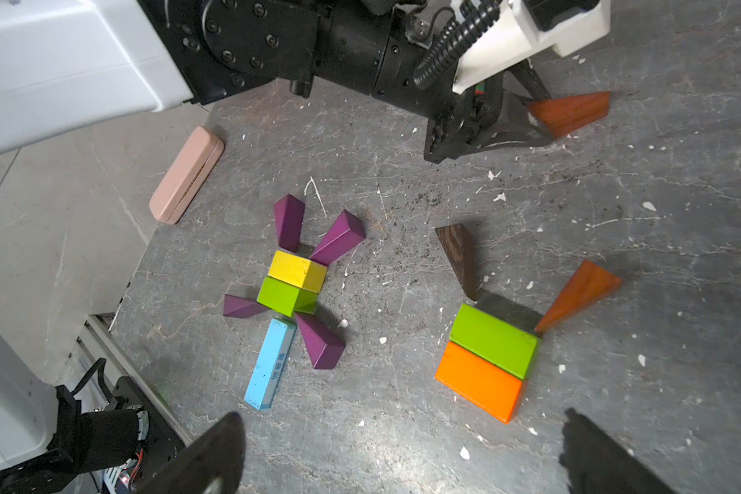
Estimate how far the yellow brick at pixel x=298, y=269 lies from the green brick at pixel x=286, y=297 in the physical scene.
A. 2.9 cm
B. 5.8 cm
A.
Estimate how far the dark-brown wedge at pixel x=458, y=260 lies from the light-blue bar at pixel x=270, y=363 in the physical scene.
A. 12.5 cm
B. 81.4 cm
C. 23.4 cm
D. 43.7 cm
C.
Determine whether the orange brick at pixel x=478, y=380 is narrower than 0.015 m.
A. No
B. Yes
A.
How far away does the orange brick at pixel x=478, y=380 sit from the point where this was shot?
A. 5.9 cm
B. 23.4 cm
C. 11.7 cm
B.
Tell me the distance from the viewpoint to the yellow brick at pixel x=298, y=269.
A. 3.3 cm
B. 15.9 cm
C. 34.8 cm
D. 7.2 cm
C.
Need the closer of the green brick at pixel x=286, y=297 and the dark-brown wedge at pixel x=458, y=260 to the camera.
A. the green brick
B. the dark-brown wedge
B.
